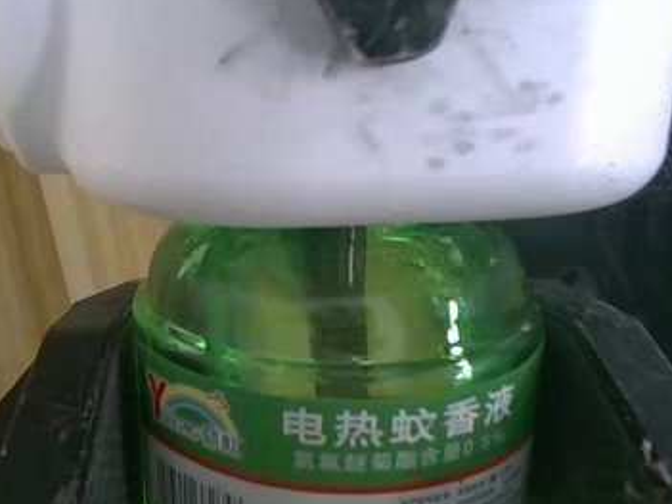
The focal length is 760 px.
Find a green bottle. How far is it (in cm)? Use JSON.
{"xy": [339, 378], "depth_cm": 6.2}
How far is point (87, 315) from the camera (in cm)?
7.7
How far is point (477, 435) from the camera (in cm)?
6.6
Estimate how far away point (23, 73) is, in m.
0.062
